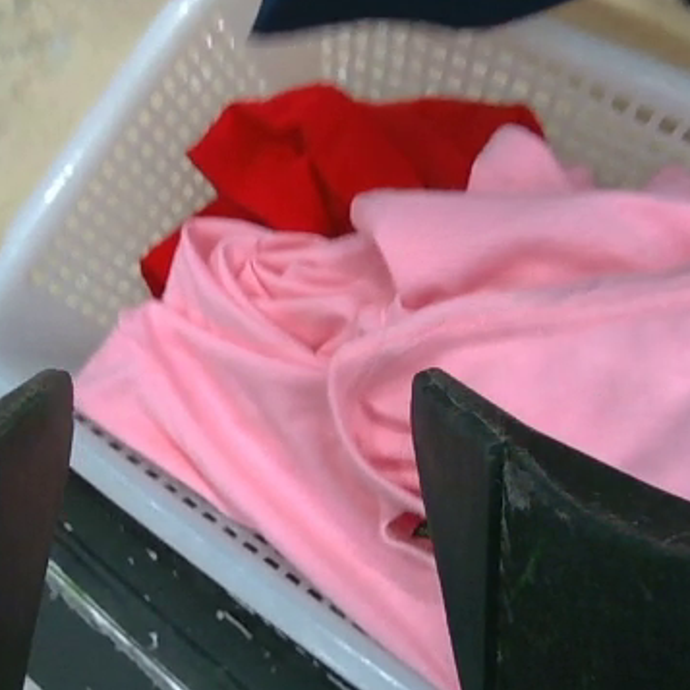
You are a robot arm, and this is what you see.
The distance from the fingertips to the pink fabric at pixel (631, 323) is 14.6 cm.
